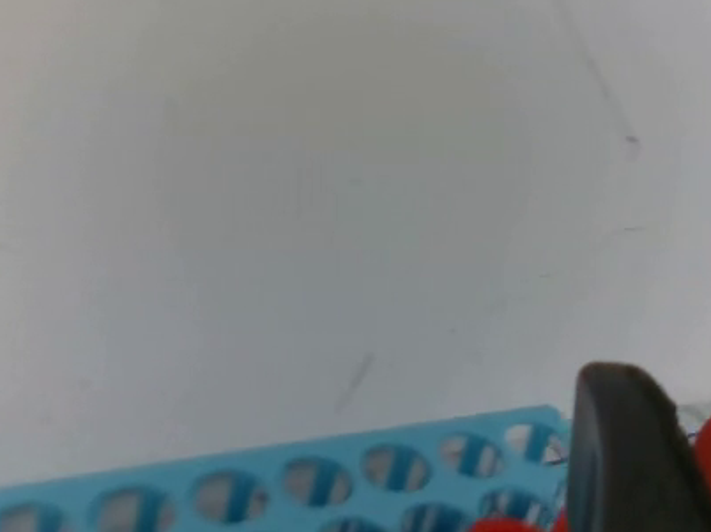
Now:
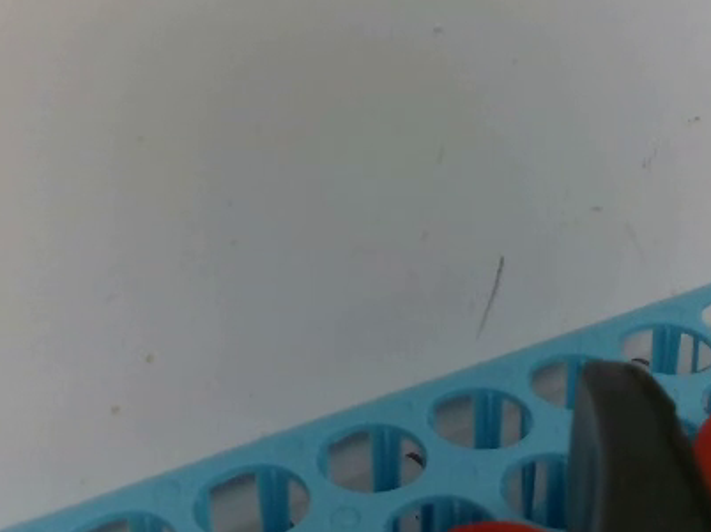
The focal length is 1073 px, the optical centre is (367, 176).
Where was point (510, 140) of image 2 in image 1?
[390, 269]
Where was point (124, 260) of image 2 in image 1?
[76, 310]
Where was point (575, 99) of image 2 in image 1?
[447, 247]
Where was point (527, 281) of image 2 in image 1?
[383, 377]
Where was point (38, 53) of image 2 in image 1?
[50, 156]
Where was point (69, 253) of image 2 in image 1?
[37, 299]
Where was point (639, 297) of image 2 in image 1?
[471, 404]
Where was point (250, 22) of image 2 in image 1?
[209, 156]
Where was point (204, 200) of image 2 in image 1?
[146, 276]
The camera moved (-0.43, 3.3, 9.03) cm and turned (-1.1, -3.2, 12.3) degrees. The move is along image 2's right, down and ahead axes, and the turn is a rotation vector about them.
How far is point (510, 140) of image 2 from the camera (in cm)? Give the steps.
Same point in image 1: (390, 269)
Lens distortion: small
With the camera's turn undone = (390, 269) rotated by (1.1, 3.2, -12.3) degrees = (467, 235)
Parallax in y = 235 - 140 = 95 px
Pixels from centre = 235 - 176 = 59 px
Depth = (focal length * move down - pixels from centre * move ahead) / parallax = (1073 * 3.3 - 59 * 9.03) / 95 = (3540.9 - 532.77) / 95 = 3008.13 / 95 = 31.7 cm
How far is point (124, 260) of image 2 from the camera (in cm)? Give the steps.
Same point in image 1: (76, 310)
Lens distortion: small
With the camera's turn undone = (76, 310) rotated by (1.1, 3.2, -12.3) degrees = (172, 339)
Parallax in y = 339 - 260 = 79 px
Pixels from centre = 339 - 176 = 163 px
Depth = (focal length * move down - pixels from centre * move ahead) / parallax = (1073 * 3.3 - 163 * 9.03) / 79 = (3540.9 - 1471.89) / 79 = 2069.01 / 79 = 26.2 cm
